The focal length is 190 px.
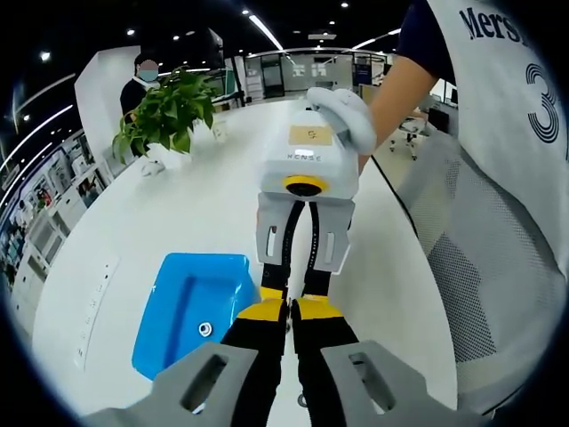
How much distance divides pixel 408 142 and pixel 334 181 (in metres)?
2.77

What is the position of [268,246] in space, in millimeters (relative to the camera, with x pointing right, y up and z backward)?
(-17, -29, -165)

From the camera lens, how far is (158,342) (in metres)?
0.15

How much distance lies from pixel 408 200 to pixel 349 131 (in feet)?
0.93

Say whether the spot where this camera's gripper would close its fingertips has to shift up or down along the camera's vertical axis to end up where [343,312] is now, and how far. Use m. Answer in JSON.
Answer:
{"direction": "down", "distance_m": 0.056}

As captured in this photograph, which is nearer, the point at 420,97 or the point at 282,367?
the point at 282,367

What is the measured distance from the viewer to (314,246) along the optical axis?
16.2 centimetres

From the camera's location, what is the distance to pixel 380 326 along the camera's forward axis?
168 mm

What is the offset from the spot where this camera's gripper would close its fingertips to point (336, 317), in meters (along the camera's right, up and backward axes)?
(0.020, 0.008, 0.035)

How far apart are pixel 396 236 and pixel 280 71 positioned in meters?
6.74

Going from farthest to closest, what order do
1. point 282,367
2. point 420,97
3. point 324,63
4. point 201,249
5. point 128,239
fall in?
point 324,63 → point 128,239 → point 201,249 → point 420,97 → point 282,367

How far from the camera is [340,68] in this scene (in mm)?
4573

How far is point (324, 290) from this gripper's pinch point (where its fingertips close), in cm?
4.6

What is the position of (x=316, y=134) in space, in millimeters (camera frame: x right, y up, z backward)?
(17, 48, -106)

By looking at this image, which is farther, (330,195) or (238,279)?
(238,279)

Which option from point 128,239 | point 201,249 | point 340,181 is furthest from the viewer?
point 128,239

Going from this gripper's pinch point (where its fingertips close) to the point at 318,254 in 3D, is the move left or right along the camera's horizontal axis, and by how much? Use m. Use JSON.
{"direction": "right", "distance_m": 0.023}

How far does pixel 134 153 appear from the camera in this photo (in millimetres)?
1041

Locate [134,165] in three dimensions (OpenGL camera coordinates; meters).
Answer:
(-0.854, 0.272, -0.762)

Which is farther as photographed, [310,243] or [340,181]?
[310,243]

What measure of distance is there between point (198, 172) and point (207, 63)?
236.55 inches

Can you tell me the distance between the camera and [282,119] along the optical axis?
87.3cm

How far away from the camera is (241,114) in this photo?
1174 mm

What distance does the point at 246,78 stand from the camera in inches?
202.55

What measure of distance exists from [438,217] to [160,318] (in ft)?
1.47

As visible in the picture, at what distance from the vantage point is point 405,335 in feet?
0.49

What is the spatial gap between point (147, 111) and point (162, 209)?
315 millimetres
